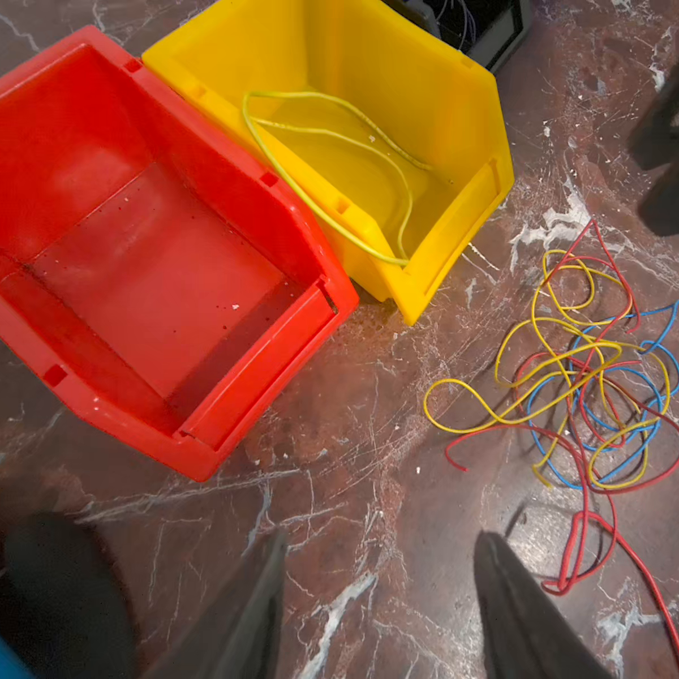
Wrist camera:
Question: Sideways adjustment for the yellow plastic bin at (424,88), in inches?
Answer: 1.1 to the right

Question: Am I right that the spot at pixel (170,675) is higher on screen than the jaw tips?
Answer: no

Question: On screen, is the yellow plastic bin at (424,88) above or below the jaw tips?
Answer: above

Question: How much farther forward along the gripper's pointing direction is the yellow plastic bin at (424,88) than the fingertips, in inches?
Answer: 8.2

